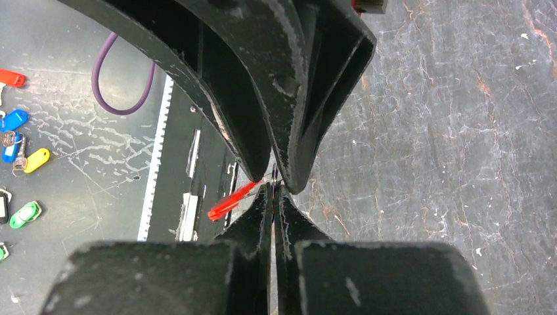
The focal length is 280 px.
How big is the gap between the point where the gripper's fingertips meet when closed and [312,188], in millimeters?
265

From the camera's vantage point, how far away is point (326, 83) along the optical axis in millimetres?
113

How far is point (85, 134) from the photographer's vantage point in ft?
1.411

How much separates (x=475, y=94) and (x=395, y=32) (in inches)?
5.75

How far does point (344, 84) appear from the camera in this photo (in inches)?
5.05

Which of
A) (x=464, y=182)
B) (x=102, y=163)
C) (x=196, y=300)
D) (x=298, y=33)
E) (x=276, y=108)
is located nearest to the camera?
(x=196, y=300)

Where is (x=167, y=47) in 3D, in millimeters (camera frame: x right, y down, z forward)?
(-32, -32, 82)

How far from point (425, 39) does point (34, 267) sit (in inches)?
26.42

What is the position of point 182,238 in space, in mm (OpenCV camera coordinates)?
(-138, 116, 411)

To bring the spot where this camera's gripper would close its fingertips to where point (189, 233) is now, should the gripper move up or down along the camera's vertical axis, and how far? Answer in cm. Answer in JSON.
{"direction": "down", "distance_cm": 9.2}

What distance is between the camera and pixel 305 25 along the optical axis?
0.075m

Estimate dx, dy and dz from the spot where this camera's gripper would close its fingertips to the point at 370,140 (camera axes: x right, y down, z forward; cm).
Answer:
(13.5, -4.3, 25.8)

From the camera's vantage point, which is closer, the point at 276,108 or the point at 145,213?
the point at 276,108

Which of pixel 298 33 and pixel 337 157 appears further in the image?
pixel 337 157

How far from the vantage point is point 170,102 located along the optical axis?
42.3 centimetres

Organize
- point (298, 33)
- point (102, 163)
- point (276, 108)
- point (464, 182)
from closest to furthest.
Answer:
point (298, 33), point (276, 108), point (464, 182), point (102, 163)

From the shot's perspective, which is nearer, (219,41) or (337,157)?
(219,41)

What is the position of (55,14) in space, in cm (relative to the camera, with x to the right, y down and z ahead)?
(-35.1, -22.8, 44.6)

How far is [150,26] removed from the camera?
0.075 meters

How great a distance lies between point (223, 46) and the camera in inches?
3.92

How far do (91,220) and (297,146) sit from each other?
1.407ft

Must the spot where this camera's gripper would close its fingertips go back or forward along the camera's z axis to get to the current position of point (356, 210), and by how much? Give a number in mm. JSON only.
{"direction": "forward", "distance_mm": 252}

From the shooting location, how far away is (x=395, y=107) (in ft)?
1.340

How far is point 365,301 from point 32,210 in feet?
1.785

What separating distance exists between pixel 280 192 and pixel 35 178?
18.79 inches

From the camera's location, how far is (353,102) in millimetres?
412

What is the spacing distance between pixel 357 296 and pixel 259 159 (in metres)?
0.117
